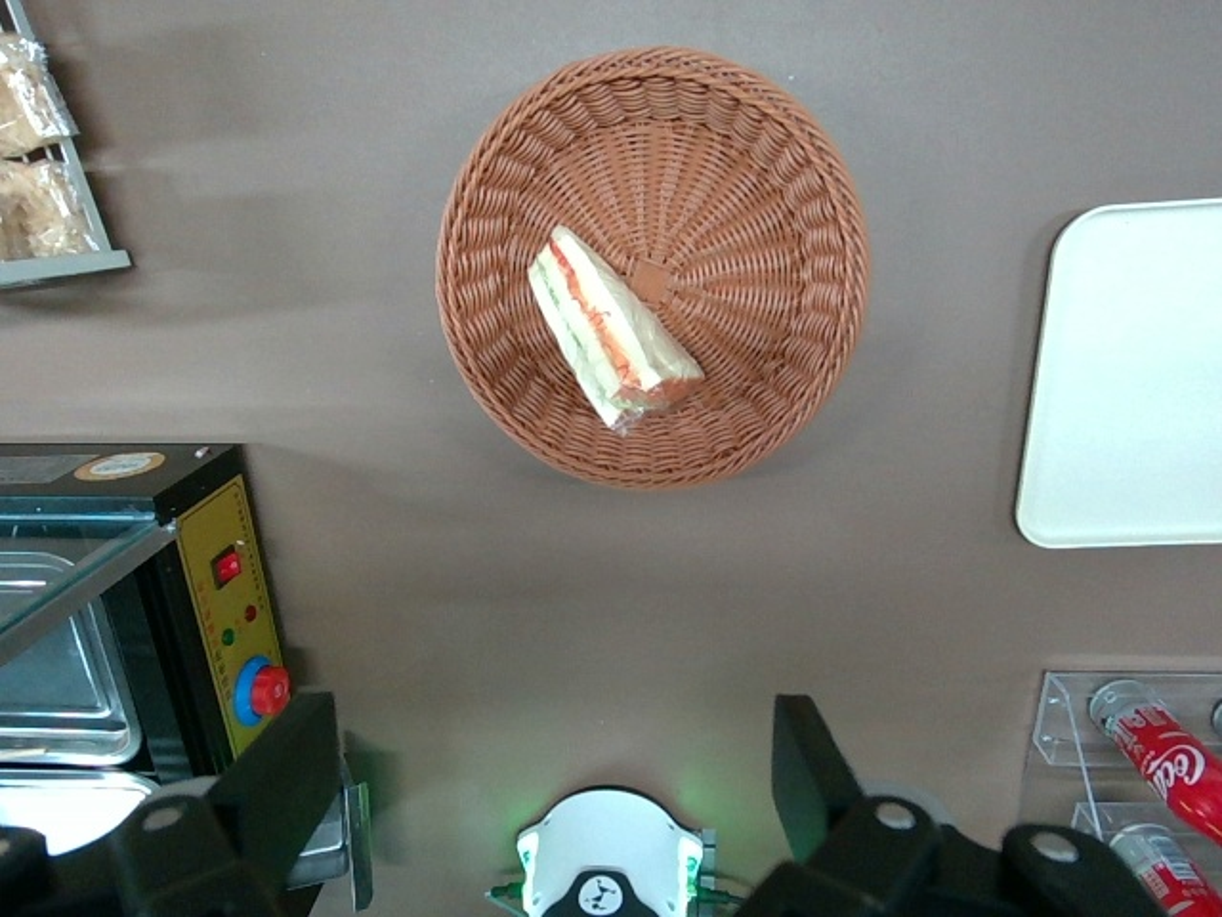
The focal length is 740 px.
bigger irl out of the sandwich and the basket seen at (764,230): the basket
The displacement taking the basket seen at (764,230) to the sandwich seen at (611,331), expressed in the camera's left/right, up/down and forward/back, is 10.9 centimeters to the left, 8.2 centimeters down and 5.2 centimeters back.
